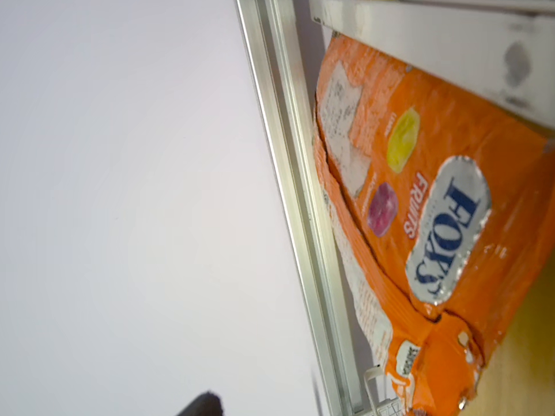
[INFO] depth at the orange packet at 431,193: 8.3 cm
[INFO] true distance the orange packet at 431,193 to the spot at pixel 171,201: 23.0 cm
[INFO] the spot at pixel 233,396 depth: 37.3 cm
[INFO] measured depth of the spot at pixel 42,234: 29.4 cm
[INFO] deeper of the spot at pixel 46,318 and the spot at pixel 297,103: the spot at pixel 46,318
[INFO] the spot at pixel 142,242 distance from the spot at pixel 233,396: 15.9 cm
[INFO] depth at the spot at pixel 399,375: 11.1 cm
